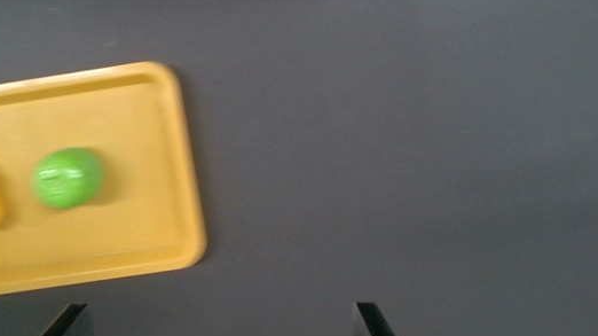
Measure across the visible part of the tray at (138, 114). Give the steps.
Physical span ≈ 26.3 cm
Opposite edges: (40, 78), (72, 283)
Span in the image = √((72 - 40)² + (283 - 78)²) = 207 px
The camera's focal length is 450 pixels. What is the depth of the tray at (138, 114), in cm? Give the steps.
Distance from the camera = focal length × physical span / span in the image = 450 × 26.3 / 207 = 57.2 cm
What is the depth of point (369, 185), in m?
0.584
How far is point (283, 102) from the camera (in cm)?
56.4
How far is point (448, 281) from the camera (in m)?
0.607
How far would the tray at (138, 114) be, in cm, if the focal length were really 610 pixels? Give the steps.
Distance from the camera = focal length × physical span / span in the image = 610 × 26.3 / 207 = 77.5 cm
